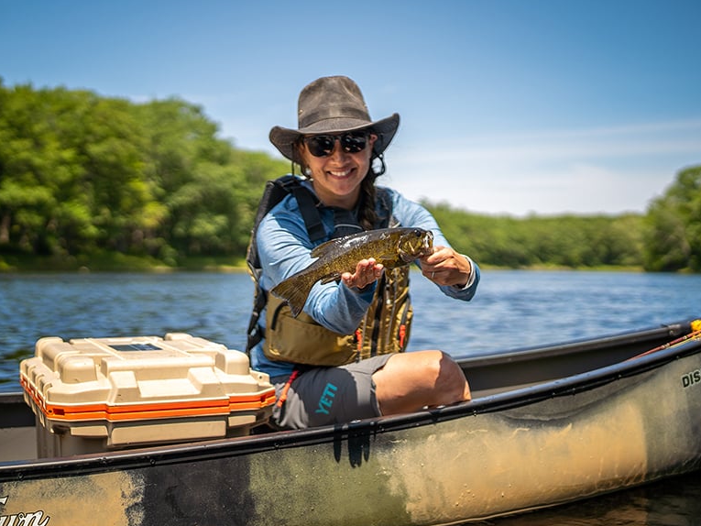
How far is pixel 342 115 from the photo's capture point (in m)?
4.42

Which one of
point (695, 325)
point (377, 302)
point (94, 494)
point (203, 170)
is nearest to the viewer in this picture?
point (94, 494)

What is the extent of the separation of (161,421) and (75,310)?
68.7ft

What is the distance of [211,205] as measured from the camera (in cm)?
6375

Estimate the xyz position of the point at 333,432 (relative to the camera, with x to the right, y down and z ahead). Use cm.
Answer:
(-9, 90, 434)

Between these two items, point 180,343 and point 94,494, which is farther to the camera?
point 180,343

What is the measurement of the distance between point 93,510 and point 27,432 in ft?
6.54

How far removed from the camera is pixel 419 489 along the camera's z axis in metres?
4.67

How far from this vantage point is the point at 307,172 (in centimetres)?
483

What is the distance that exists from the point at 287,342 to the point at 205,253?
60271 millimetres

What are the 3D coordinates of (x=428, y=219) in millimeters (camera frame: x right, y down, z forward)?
(446, -250, 4726)

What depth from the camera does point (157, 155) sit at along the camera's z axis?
63.6m

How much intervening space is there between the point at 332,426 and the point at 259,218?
1.21 meters

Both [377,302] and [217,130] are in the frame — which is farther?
[217,130]

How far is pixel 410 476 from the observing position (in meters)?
4.62

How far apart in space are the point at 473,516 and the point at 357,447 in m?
1.00

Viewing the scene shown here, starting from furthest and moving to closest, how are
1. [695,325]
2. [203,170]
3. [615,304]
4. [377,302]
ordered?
[203,170], [615,304], [695,325], [377,302]

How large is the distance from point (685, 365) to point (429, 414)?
2.05 m

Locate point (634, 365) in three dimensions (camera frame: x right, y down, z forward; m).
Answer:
(1.80, 0.65, 5.27)

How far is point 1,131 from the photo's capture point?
4879 centimetres

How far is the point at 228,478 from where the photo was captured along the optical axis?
417 centimetres

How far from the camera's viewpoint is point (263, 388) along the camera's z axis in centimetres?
426

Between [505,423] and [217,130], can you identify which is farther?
[217,130]
